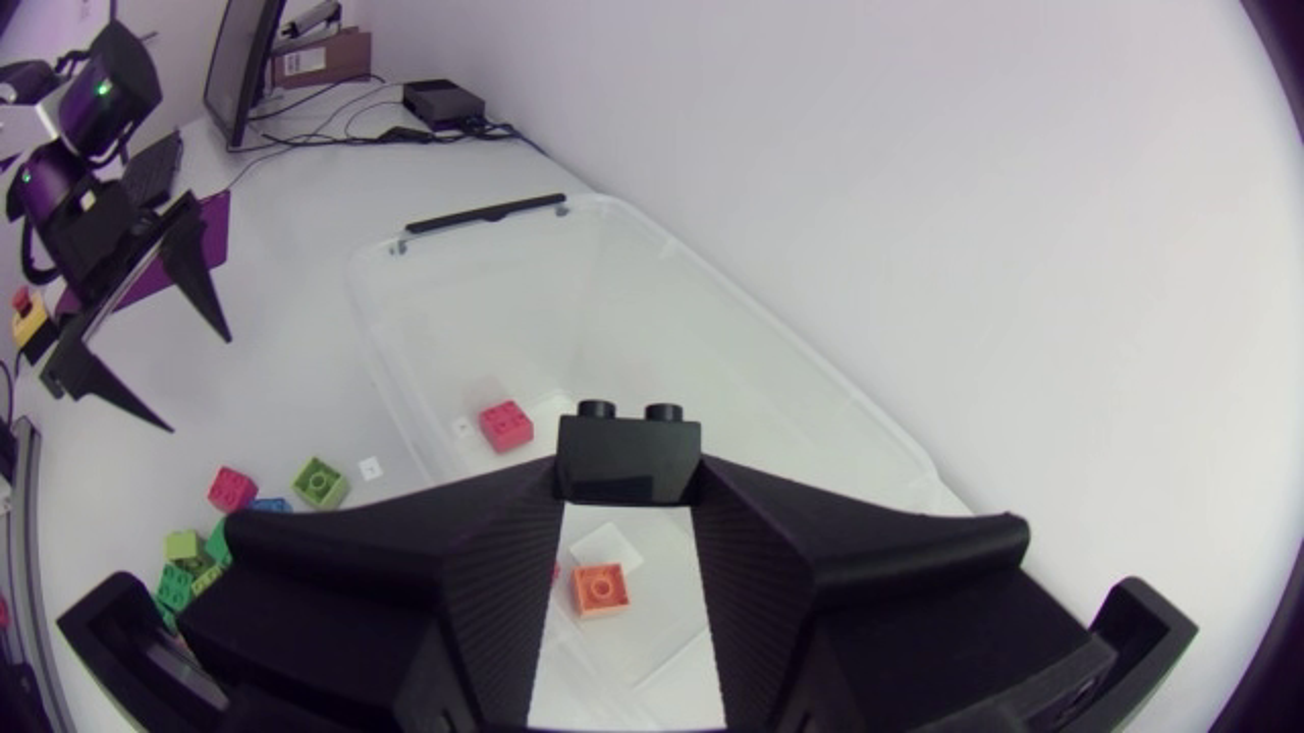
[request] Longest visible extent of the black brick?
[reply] 3.1 centimeters.
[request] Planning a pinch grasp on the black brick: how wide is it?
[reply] 1.9 centimeters.
